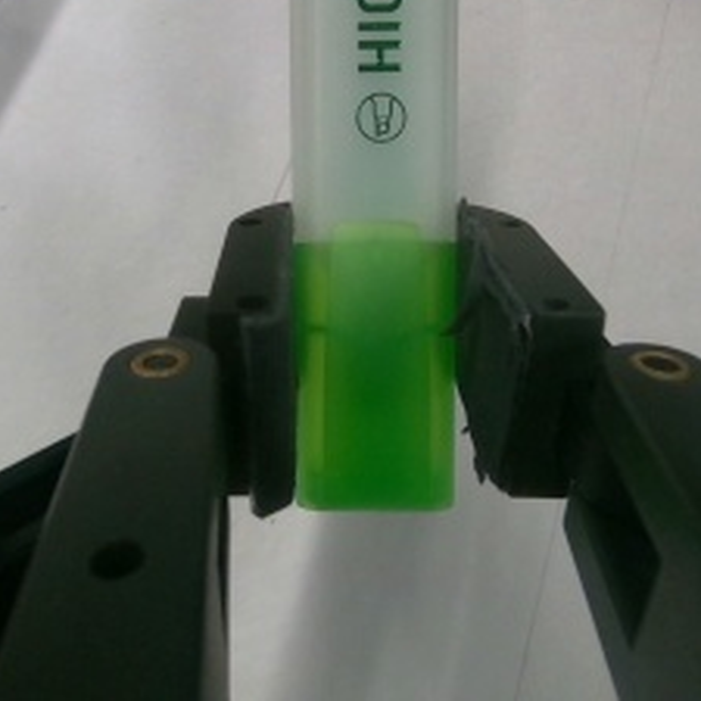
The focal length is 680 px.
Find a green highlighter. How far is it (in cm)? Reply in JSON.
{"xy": [375, 194], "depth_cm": 8.9}
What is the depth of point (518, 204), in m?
0.186
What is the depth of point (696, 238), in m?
0.183
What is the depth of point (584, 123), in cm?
19.5
